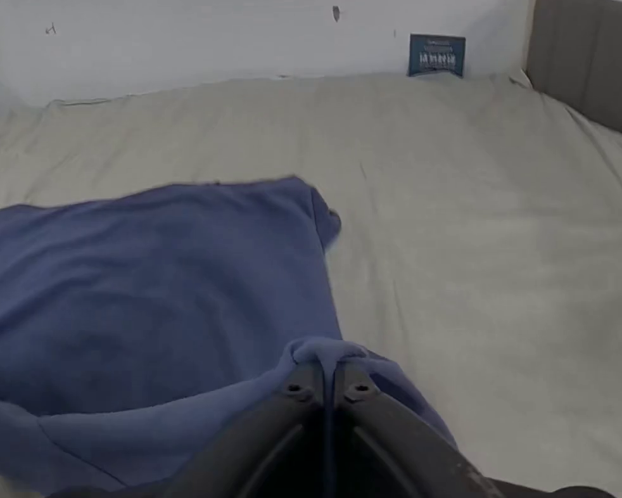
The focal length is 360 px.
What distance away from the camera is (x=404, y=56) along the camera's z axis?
36.79 inches

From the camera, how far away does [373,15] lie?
33.89 inches

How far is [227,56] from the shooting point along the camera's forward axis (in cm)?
95.2

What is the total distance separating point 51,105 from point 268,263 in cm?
109.0

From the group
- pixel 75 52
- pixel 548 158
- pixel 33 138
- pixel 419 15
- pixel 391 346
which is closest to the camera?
pixel 391 346

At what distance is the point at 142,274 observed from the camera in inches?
13.93

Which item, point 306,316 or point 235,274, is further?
point 235,274

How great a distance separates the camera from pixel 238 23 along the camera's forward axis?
88.8cm

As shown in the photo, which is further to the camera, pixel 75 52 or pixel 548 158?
pixel 75 52

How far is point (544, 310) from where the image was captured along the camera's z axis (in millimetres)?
293

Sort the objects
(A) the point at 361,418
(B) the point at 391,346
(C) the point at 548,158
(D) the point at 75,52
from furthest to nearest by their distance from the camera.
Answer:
1. (D) the point at 75,52
2. (C) the point at 548,158
3. (B) the point at 391,346
4. (A) the point at 361,418

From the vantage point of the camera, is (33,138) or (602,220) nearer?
(602,220)

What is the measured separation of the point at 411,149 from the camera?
0.530 metres

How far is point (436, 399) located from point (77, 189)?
567mm

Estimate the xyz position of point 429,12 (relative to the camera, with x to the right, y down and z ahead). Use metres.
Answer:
(0.334, -0.672, 0.842)

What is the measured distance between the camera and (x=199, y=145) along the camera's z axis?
58.8 centimetres

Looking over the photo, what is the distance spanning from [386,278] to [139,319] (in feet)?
0.790

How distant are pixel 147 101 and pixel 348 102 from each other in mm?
549

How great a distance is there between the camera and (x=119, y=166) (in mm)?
546

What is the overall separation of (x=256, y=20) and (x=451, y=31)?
576mm

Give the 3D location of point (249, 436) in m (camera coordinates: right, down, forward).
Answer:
(-0.014, 0.042, 0.073)

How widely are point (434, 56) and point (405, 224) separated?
799 mm

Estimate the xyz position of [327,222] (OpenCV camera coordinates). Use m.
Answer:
(0.018, -0.029, 0.393)
